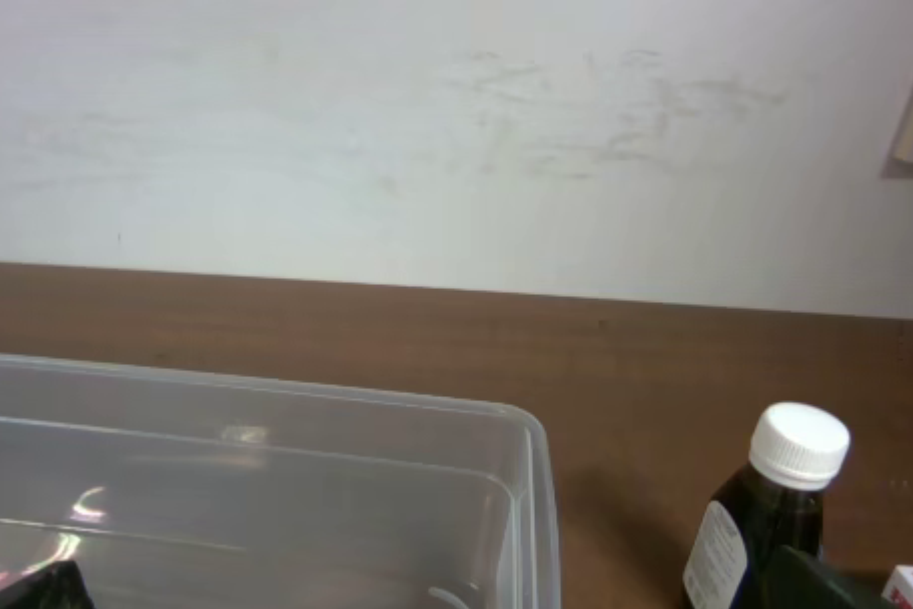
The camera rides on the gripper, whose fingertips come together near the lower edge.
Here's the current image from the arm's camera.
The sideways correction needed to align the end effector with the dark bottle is fourteen centimetres to the right.
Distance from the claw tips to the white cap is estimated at twenty centimetres.
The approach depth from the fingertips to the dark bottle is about thirteen centimetres.
